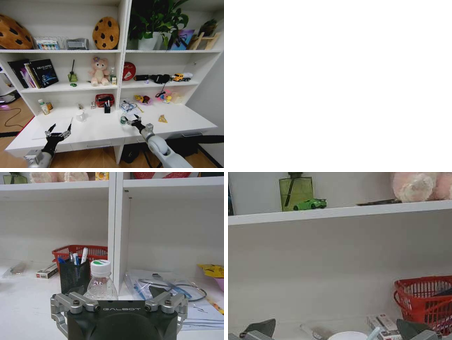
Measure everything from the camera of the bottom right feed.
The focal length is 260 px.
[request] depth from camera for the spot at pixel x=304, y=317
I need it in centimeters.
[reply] It's roughly 80.3 cm from the lens.
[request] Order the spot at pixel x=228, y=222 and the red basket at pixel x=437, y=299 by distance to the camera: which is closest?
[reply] The spot at pixel x=228, y=222, it seems.
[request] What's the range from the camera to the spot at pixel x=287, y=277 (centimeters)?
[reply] Somewhere near 77.6 cm.
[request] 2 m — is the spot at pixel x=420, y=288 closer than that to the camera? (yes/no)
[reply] Yes.
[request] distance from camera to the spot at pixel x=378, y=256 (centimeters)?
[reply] The depth is 79.4 cm.
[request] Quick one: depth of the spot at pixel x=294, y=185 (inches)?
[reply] It's roughly 27.5 in from the lens.
